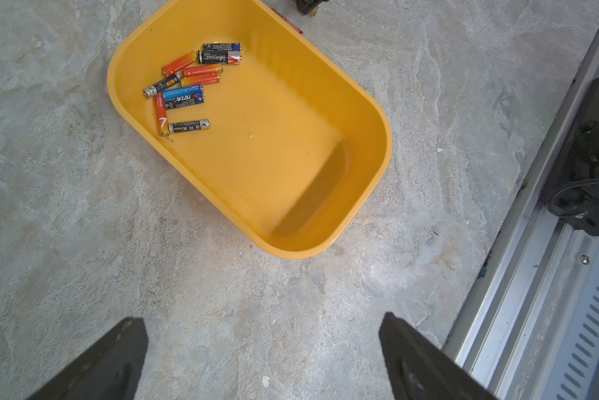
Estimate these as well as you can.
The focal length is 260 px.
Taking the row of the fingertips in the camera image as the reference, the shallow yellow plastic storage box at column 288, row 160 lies above it.
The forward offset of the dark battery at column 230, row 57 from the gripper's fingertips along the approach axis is 255mm.
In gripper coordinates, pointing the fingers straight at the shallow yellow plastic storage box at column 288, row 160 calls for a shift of 24mm to the right and 24mm down.
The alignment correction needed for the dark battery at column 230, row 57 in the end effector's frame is 41mm to the left and 69mm up.
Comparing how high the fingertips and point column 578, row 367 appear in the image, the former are higher.
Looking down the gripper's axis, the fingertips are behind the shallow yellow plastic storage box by 197mm.
